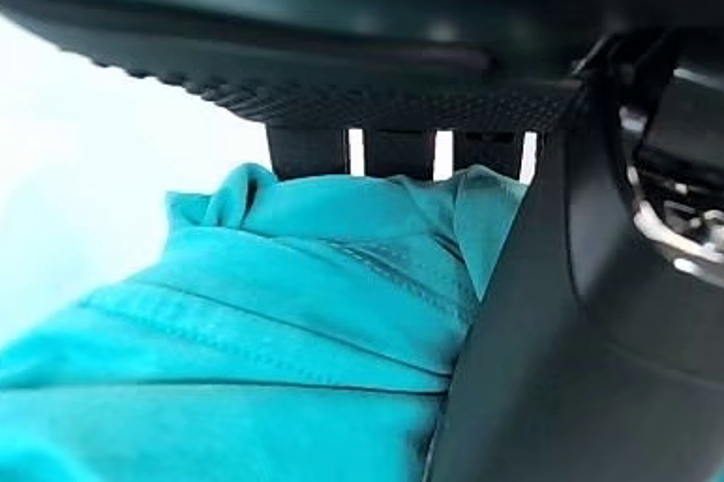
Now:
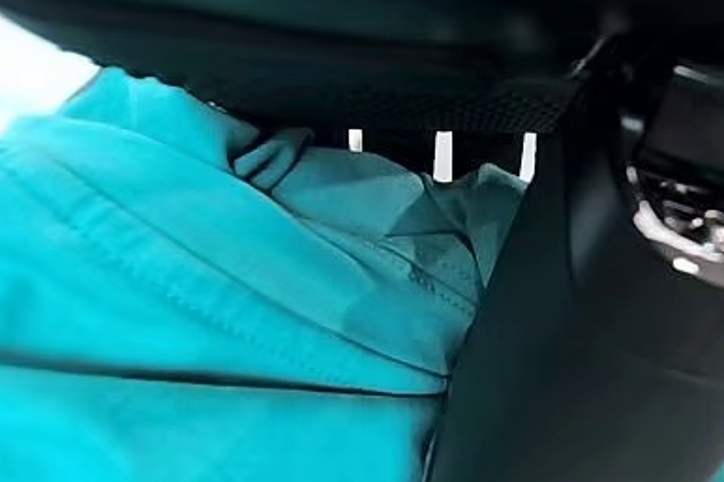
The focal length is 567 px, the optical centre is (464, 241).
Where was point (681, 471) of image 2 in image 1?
on the gripper
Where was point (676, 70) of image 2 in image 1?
on the gripper
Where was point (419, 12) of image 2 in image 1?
on the gripper
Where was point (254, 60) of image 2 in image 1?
on the gripper
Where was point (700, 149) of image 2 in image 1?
on the gripper
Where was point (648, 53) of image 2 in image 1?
on the gripper
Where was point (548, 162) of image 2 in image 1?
on the gripper
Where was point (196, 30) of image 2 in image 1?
on the gripper
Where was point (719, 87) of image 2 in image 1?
on the gripper
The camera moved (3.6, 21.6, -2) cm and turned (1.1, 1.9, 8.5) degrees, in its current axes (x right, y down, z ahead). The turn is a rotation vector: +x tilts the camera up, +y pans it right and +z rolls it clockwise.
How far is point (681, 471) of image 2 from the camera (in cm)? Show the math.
Match in image 1: it moves with the camera, so can't triangulate
Depth ~ 7.3 cm
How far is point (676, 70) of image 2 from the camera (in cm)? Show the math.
Match in image 1: it moves with the camera, so can't triangulate
Depth ~ 6.0 cm
